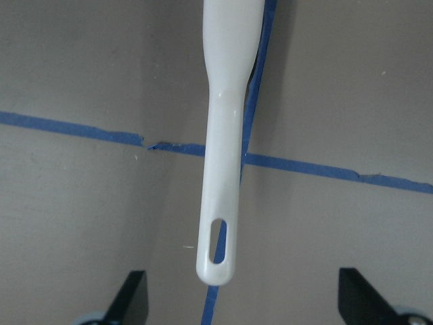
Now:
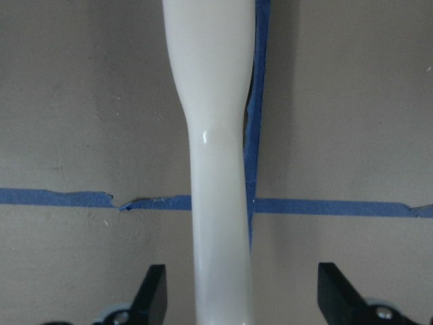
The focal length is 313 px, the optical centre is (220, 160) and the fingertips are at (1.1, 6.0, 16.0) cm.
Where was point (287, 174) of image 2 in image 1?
[272, 138]
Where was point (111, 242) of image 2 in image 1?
[137, 173]
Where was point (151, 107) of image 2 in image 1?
[180, 75]
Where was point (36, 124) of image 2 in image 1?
[95, 77]
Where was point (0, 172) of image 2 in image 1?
[65, 110]
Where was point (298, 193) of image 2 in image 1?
[278, 153]
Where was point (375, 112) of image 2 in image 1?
[341, 100]
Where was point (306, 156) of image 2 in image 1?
[287, 126]
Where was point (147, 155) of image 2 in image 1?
[172, 110]
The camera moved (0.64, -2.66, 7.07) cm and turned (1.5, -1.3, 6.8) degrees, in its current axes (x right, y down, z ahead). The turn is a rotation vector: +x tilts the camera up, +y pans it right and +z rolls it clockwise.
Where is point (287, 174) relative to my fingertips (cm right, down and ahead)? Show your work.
In image 1: (272, 138)
Lens distortion: small
With the camera's turn undone = (272, 138) rotated by (-1.5, 1.3, -6.8) degrees = (277, 140)
Shift in y = 140 - 174 = -34 px
Pixels from centre = 140 - 160 = -20 px
Depth = (focal length * move down - pixels from centre * move ahead) / shift = (313 * (-2.66) - (-20) * 7.07) / (-34) = (-832.58 - (-141.4)) / (-34) = -691.18 / (-34) = 20.3 cm
Right of the camera = (x - centre x) * depth / focal length = (287 - 220) * 20.3 / 313 = 4.3 cm
Down from the camera = (y - centre y) * depth / focal length = (174 - 160) * 20.3 / 313 = 0.9 cm
Offset = (right, down, depth) - fingertips = (4.3, 0.9, 20.3) - (1.1, 6.0, 16.0) = (3.2, -5.1, 4.3) cm
If I closed now, would that point be between the fingertips? no
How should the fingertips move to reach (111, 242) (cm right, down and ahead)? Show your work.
In image 1: (137, 173)
Lens distortion: small
With the camera's turn undone = (137, 173) rotated by (-1.5, 1.3, -6.8) degrees = (147, 190)
Shift in y = 190 - 242 = -52 px
Pixels from centre = 190 - 160 = 30 px
Depth = (focal length * move down - pixels from centre * move ahead) / shift = (313 * (-2.66) - 30 * 7.07) / (-52) = (-832.58 - 212.1) / (-52) = -1044.68 / (-52) = 20.1 cm
Right of the camera = (x - centre x) * depth / focal length = (111 - 220) * 20.1 / 313 = -7.0 cm
Down from the camera = (y - centre y) * depth / focal length = (242 - 160) * 20.1 / 313 = 5.3 cm
Offset = (right, down, depth) - fingertips = (-7.0, 5.3, 20.1) - (1.1, 6.0, 16.0) = (-8.1, -0.7, 4.1) cm
If I closed now, would that point be between the fingertips? no
